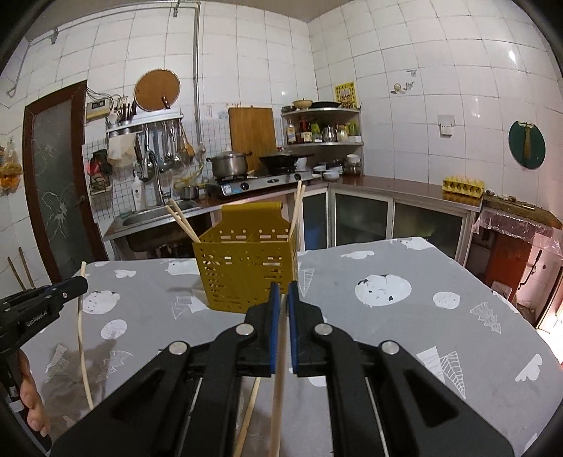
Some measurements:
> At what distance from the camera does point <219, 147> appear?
162.0 centimetres
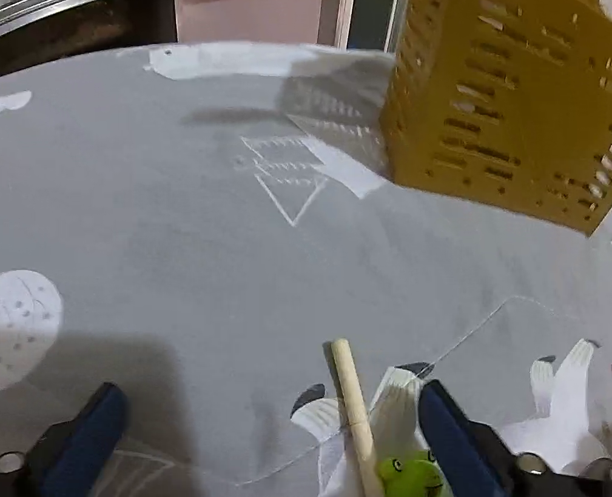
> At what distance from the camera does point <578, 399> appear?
12.3 centimetres
